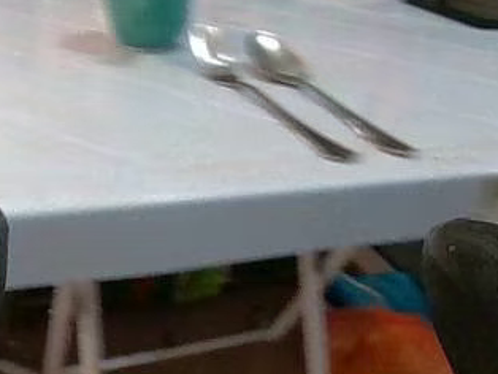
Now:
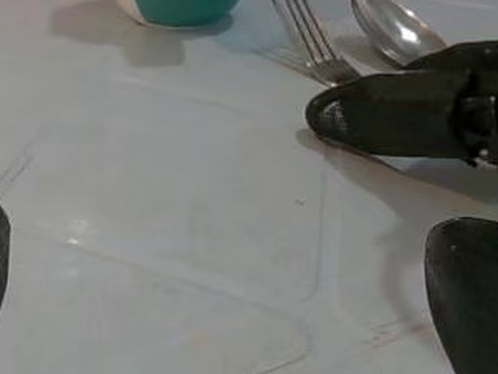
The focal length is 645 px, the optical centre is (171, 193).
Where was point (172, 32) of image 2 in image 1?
[138, 51]
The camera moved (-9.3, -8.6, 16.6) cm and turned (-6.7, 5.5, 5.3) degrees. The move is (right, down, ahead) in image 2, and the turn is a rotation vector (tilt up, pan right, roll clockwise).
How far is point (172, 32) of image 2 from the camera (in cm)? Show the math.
Match in image 1: (138, 51)
Lens distortion: small
Without the rotation = (138, 51) rotated by (6.7, -5.5, -5.3) degrees = (56, -26)
Parallax in x = 56 - 172 = -116 px
Pixels from centre = 56 - 171 = -115 px
Depth = (focal length * move right - pixels from centre * move ahead) / parallax = (645 * (-9.3) - (-115) * 16.6) / (-116) = (-5998.5 - (-1909)) / (-116) = -4089.5 / (-116) = 35.3 cm
